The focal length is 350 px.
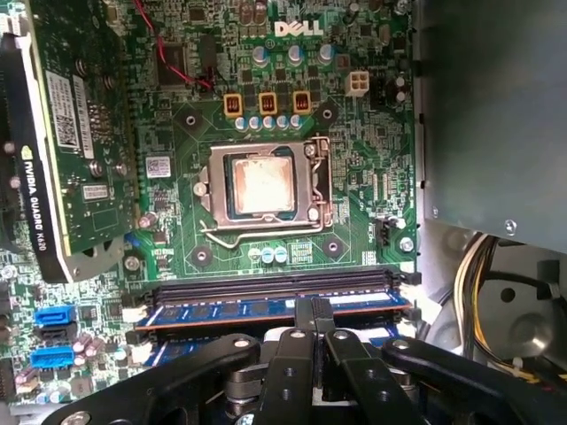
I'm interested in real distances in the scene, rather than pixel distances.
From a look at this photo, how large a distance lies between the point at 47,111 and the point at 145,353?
0.126 meters

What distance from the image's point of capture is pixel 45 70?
0.119 meters

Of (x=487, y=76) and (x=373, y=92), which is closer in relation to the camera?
(x=487, y=76)

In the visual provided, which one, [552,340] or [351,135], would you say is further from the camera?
[552,340]

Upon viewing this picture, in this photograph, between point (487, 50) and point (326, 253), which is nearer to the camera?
point (487, 50)

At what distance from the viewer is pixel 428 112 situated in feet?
0.658

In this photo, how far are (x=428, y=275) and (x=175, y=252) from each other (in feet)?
0.503

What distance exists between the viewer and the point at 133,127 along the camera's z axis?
189mm

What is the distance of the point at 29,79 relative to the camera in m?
0.117

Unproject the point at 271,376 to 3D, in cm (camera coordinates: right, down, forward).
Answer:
(-0.3, 4.1, 8.9)

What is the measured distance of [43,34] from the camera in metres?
0.120

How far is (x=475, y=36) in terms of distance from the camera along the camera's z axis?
0.152 meters

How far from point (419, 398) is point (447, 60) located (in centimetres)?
15.8

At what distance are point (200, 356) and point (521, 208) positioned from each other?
126mm

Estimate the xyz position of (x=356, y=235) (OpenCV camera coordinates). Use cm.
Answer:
(4.2, 1.1, 20.2)

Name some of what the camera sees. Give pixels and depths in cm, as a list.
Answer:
- motherboard (363,199): 20.0 cm

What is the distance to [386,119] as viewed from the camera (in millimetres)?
196

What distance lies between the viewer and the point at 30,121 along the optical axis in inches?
4.68
